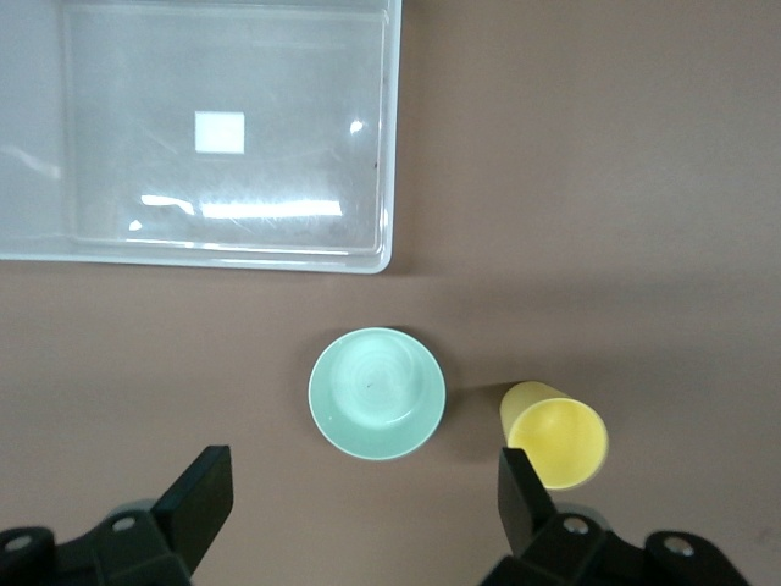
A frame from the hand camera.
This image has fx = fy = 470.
**Question:** Looking at the picture, what's the actual width of the bowl? I need it in meters.
**Answer:** ~0.125 metres

